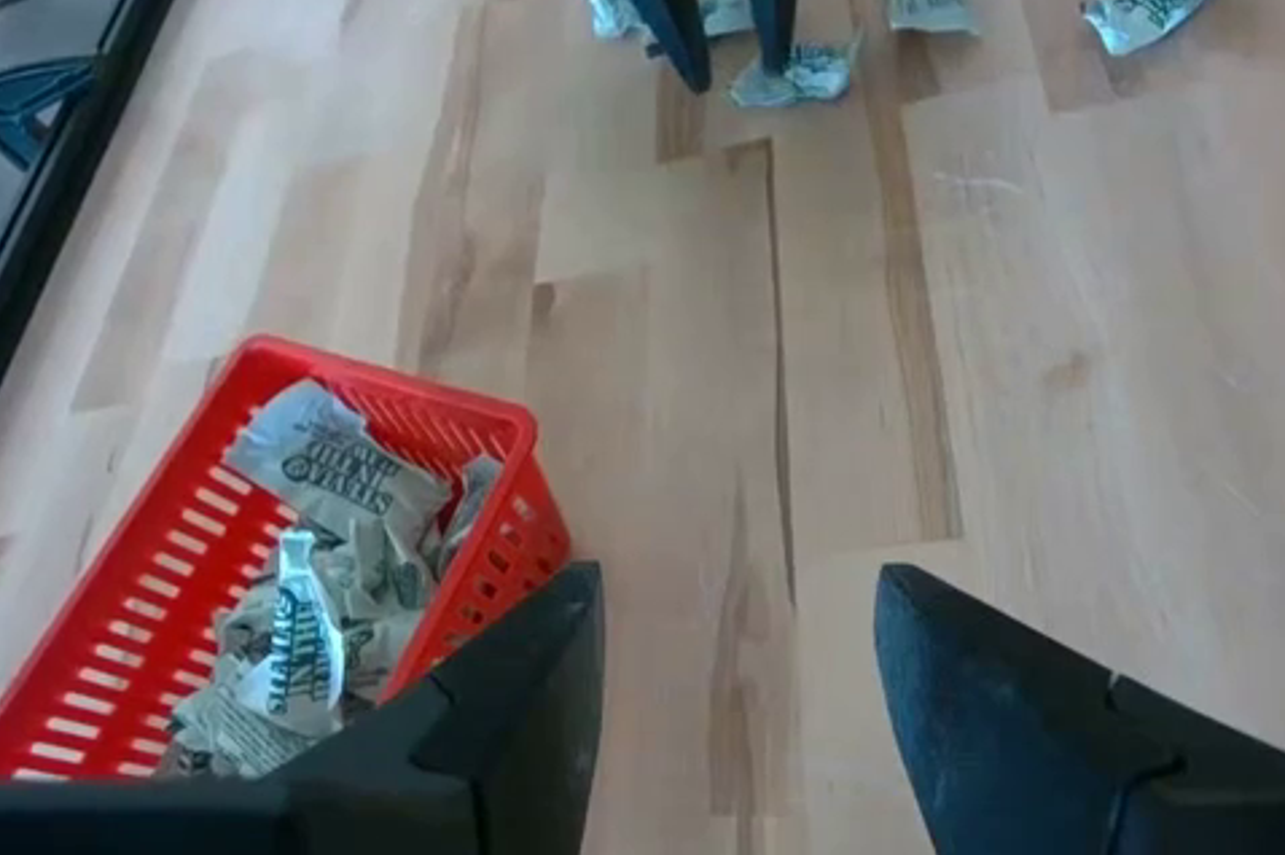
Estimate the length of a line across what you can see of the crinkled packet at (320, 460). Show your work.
True size ~ 5.8 cm
Edges: (258, 411), (419, 537)
Size in pixels = sqrt((419 - 258)**2 + (537 - 411)**2) = 204 px
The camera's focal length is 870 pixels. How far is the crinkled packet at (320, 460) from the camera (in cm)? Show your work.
Distance from the camera = focal length * true size / size in pixels = 870 * 5.8 / 204 = 24.7 cm
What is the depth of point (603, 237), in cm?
30.5
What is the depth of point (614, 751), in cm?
22.1
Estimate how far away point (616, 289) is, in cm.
29.2
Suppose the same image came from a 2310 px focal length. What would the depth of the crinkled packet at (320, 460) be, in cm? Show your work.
Distance from the camera = focal length * true size / size in pixels = 2310 * 5.8 / 204 = 65.7 cm
